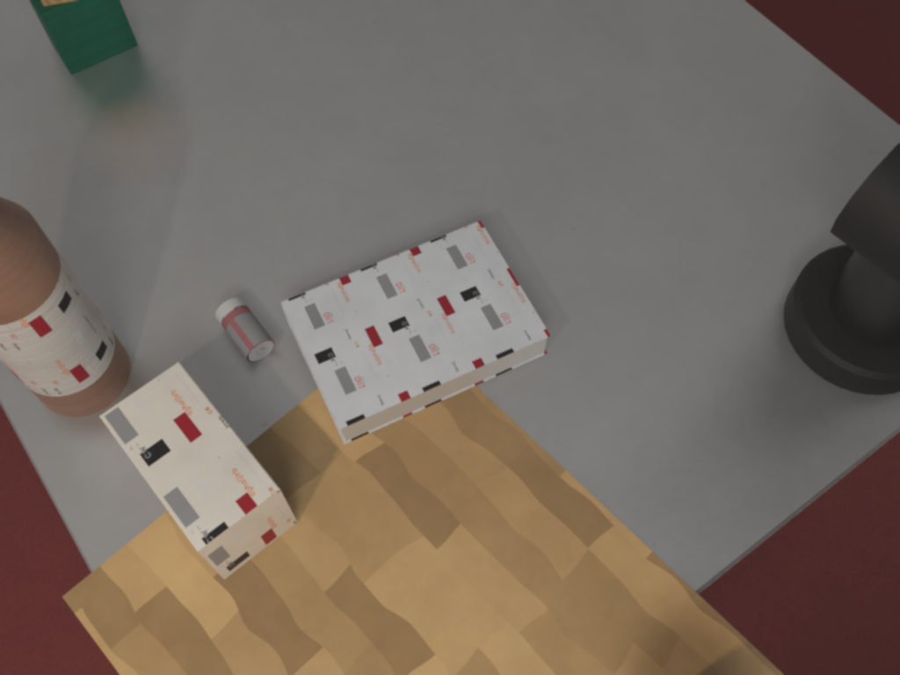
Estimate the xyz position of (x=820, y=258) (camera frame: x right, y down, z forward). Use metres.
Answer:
(0.303, -0.064, 0.756)

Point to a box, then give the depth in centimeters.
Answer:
(199, 470), 62.9 centimeters

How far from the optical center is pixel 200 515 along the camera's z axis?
0.614m

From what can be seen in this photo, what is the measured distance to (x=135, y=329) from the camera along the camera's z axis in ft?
2.533

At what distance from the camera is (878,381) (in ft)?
2.333

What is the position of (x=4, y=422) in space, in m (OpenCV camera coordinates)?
(-0.716, 0.136, 1.487)

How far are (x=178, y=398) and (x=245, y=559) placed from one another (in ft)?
0.417

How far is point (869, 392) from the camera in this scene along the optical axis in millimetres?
729

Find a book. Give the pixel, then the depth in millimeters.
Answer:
[414, 330], 732 millimeters

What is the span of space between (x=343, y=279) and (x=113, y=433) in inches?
8.54

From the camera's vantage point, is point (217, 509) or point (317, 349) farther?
point (317, 349)

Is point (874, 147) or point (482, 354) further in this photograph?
point (874, 147)

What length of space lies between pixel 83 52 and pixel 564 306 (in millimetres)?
528

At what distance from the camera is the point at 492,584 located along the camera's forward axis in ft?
2.194

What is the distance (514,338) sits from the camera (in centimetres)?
72.8

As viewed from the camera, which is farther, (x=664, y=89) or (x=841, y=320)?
(x=664, y=89)

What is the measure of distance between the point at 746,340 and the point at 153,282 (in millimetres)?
502

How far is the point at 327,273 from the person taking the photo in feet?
2.611

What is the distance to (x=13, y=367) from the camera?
0.662 m
